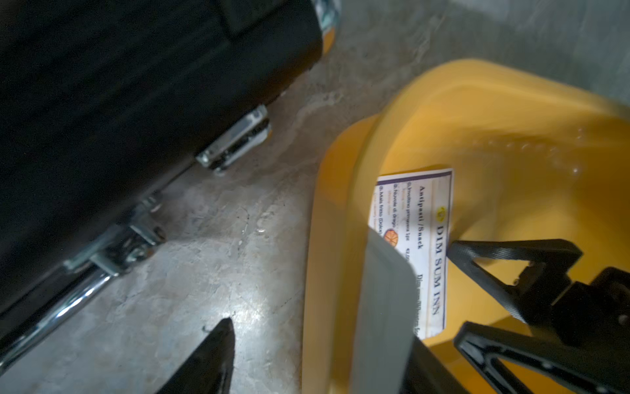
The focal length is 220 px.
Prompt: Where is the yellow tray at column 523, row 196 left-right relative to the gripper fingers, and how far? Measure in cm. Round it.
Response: Probably 21 cm to the right.

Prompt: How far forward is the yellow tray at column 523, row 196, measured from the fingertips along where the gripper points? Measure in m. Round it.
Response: Around 0.13 m to go.

